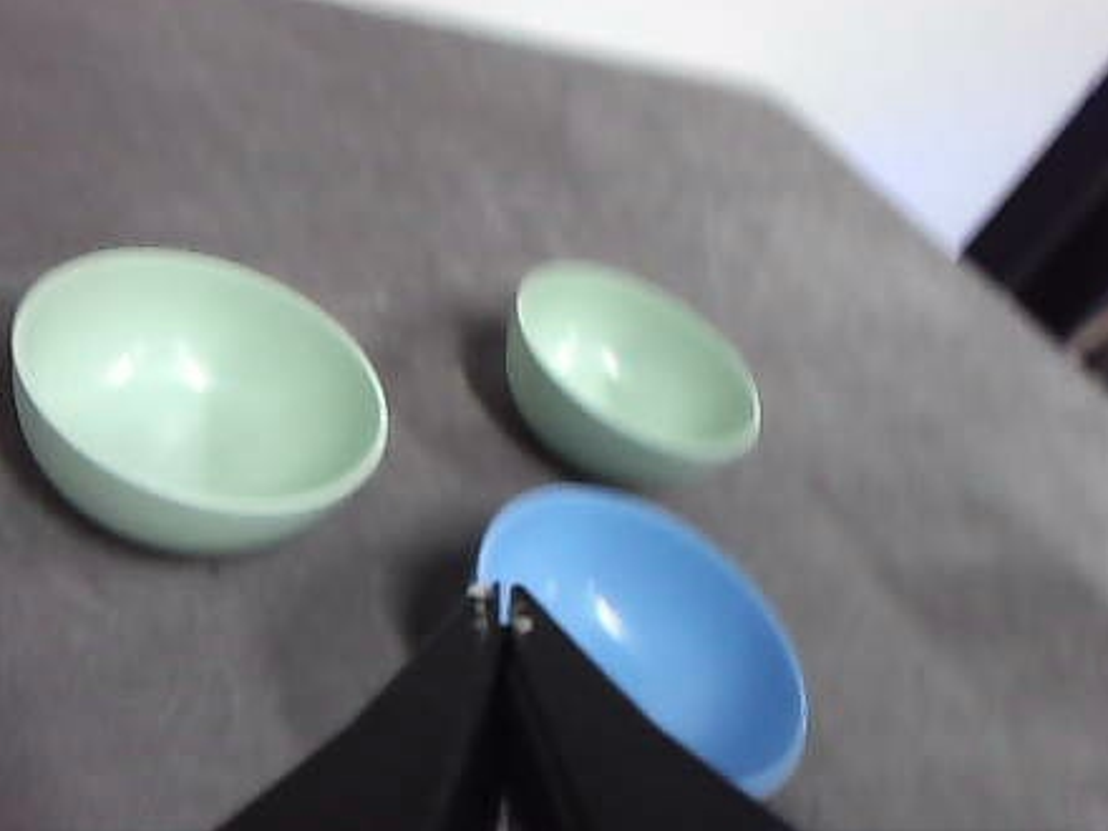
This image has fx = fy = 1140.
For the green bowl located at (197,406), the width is fourteen centimetres.
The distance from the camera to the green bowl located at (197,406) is forty-seven centimetres.
